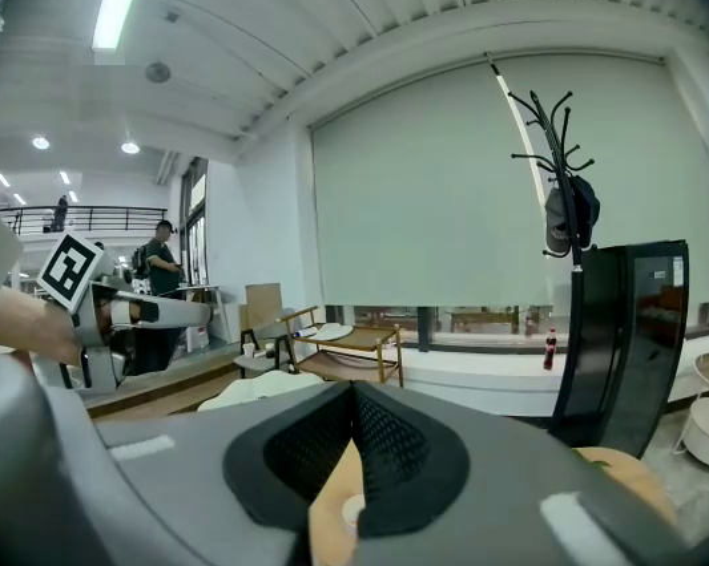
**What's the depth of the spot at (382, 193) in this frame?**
roughly 1.4 meters

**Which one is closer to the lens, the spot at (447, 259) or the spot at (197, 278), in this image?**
the spot at (447, 259)

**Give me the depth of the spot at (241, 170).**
roughly 2.1 meters

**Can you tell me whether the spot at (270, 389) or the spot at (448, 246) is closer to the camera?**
the spot at (270, 389)

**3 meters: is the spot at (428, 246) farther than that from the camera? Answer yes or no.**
no

